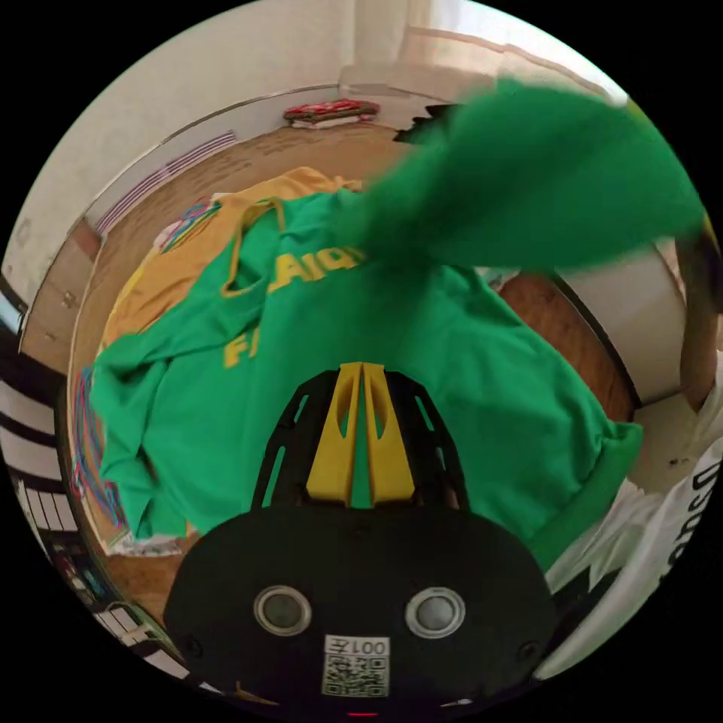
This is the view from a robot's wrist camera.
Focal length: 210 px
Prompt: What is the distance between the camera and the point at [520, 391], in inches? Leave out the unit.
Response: 7.6

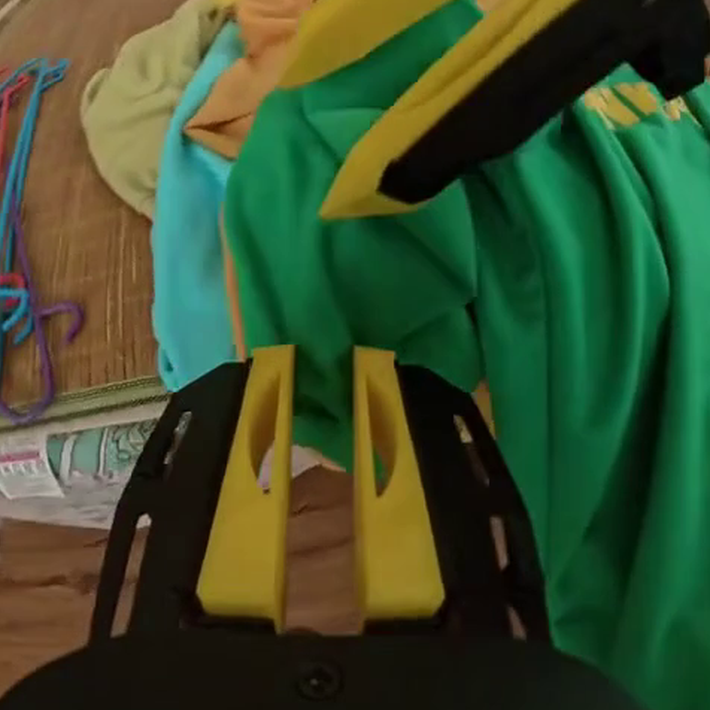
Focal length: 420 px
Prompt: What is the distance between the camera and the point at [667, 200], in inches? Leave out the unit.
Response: 8.1

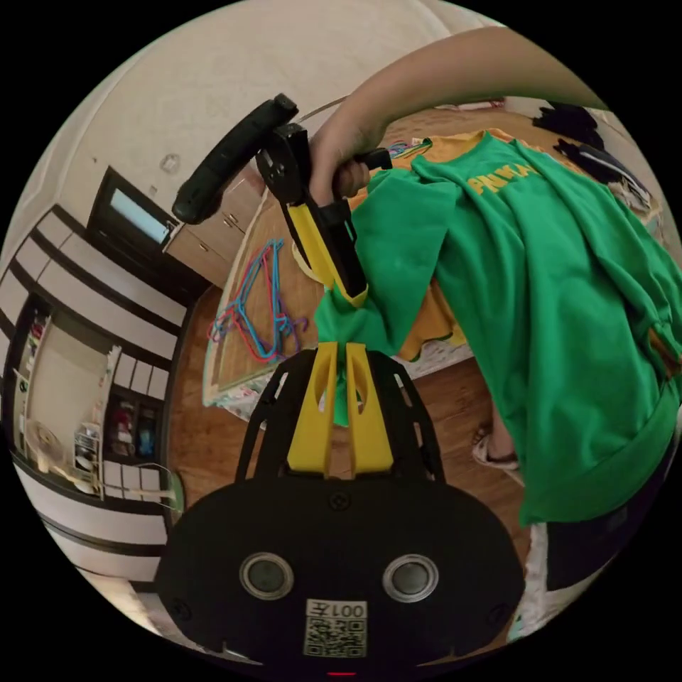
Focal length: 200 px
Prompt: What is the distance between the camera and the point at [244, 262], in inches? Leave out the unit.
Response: 25.8

